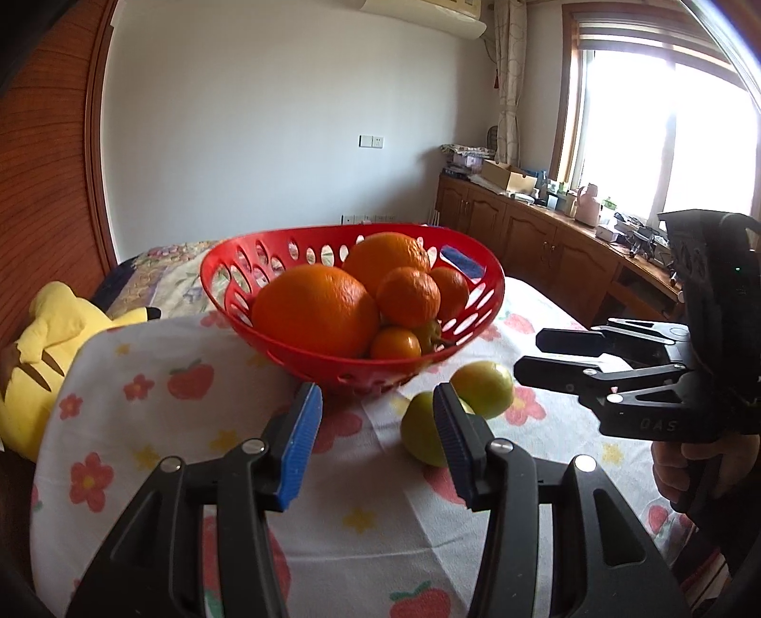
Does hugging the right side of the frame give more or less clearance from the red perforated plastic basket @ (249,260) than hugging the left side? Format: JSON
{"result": "more"}
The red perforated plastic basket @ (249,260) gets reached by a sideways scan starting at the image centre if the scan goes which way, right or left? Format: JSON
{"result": "left"}
